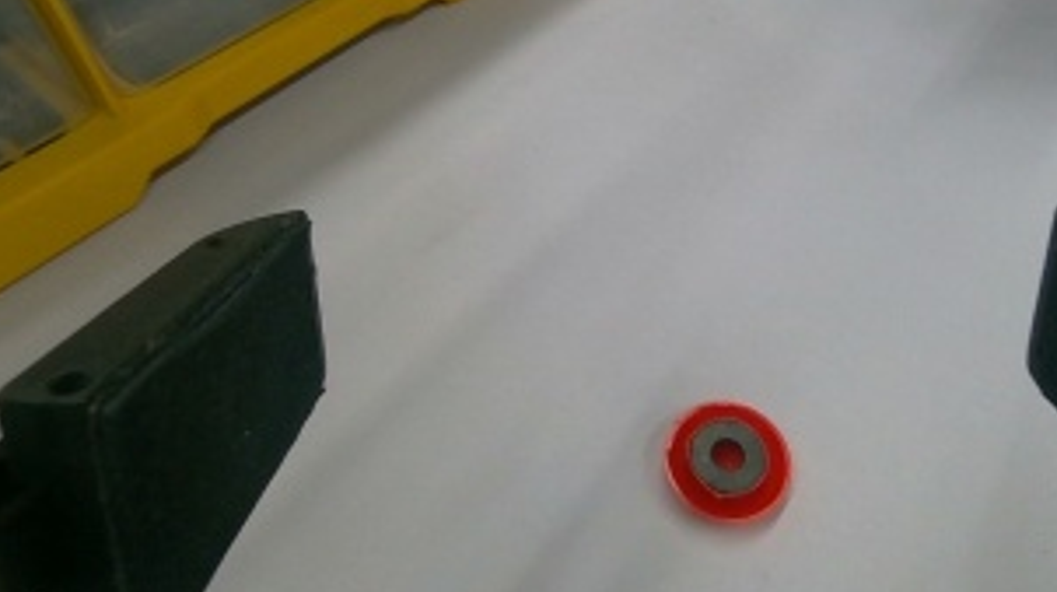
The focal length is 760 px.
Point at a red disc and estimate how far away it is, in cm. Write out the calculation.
Pixel: (726, 446)
Edge pixels: (666, 462), (789, 462)
Size in pixels = 789 - 666 = 123 px
True size ≈ 2.8 cm
Depth = focal length × true size / size in pixels = 760 × 2.8 / 123 = 17.3 cm
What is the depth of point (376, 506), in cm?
17.3
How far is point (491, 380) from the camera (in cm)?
19.5
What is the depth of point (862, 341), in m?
0.206
